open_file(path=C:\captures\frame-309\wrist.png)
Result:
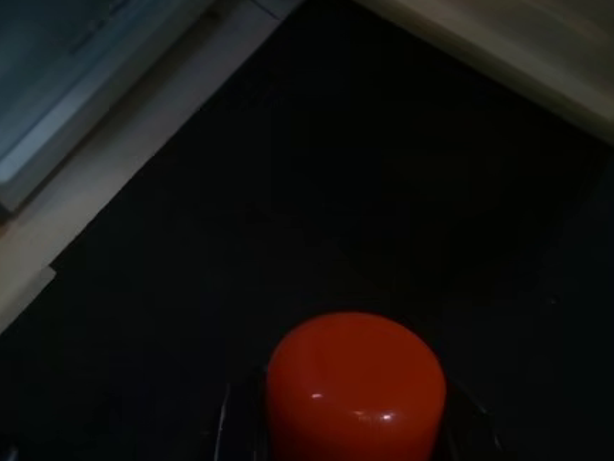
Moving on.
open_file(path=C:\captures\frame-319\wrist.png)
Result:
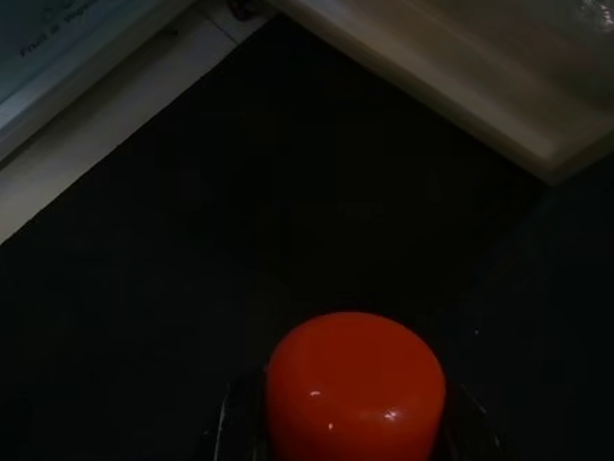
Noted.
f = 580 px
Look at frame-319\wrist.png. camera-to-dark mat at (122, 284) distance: 60.7 cm.
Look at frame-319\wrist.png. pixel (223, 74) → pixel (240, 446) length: 67.4 cm.
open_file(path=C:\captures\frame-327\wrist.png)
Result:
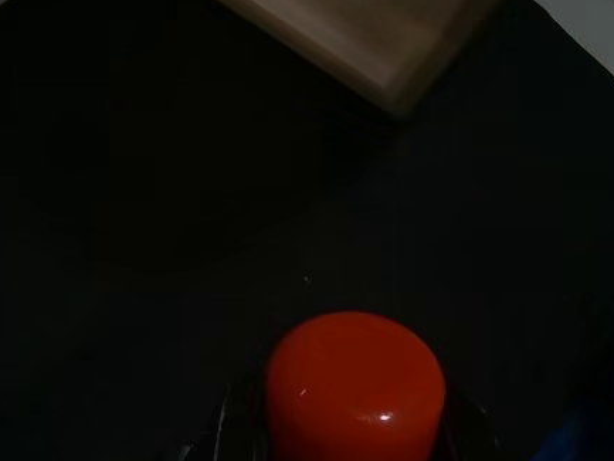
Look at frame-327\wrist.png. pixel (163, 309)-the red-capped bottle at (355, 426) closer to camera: The red-capped bottle at (355, 426).
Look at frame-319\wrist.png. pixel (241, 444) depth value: 7.3 cm.
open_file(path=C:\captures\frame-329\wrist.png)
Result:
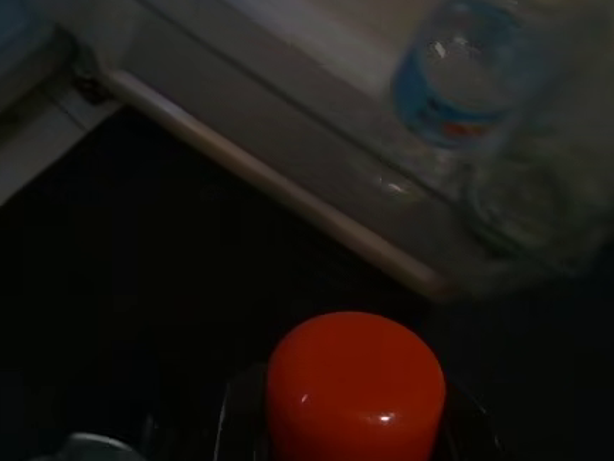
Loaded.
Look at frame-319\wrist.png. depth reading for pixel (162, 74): 67.9 cm.
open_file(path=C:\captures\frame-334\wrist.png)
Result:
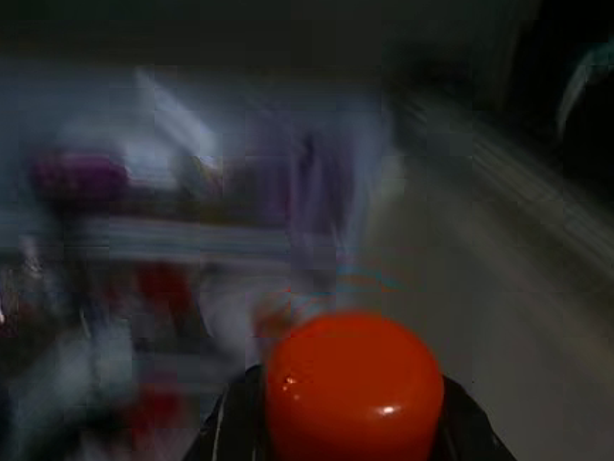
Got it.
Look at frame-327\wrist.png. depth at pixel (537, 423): 61.7 cm.
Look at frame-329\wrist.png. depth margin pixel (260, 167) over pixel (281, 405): 43.8 cm.
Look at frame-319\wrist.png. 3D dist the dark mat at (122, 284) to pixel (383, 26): 38.3 cm.
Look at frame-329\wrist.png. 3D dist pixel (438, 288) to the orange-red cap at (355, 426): 45.9 cm.
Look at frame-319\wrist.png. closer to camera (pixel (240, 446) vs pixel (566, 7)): Pixel (240, 446).
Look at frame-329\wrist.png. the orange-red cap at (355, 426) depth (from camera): 6.9 cm.
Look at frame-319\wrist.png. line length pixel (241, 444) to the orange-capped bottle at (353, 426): 1.5 cm.
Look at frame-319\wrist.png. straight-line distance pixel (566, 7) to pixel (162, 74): 45.0 cm.
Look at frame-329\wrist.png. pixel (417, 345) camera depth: 8.0 cm.
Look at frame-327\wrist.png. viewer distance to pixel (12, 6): 64.5 cm.
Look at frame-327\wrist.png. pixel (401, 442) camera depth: 7.0 cm.
